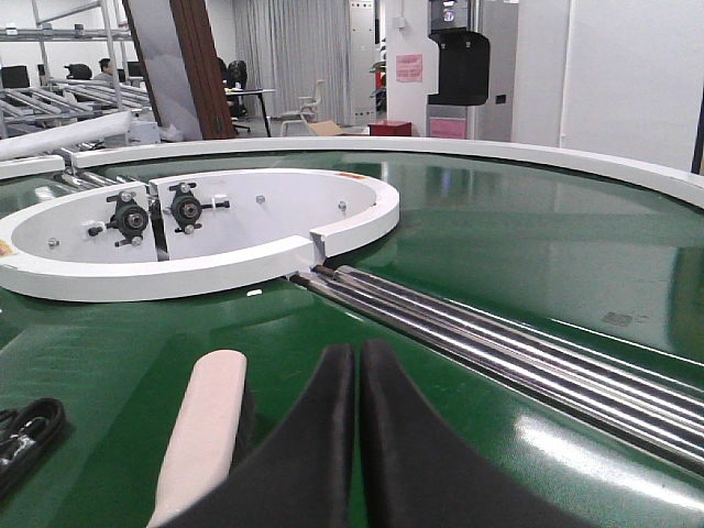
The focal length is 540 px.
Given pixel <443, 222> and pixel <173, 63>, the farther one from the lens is pixel <173, 63>.
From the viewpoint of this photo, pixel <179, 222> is 1.119 m away.
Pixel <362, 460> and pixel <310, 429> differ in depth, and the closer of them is pixel <310, 429>.
